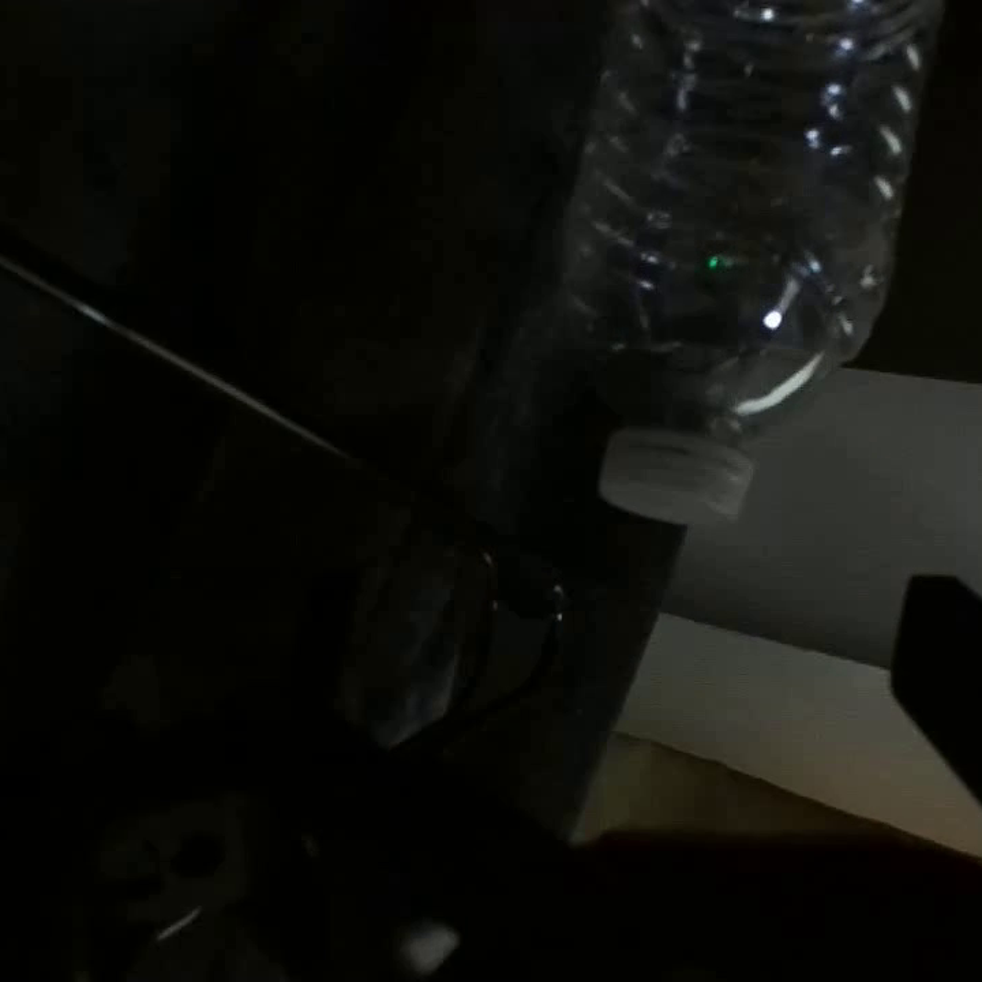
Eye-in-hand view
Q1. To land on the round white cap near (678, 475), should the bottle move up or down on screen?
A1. down

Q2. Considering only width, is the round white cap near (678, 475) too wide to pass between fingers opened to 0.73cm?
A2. Yes

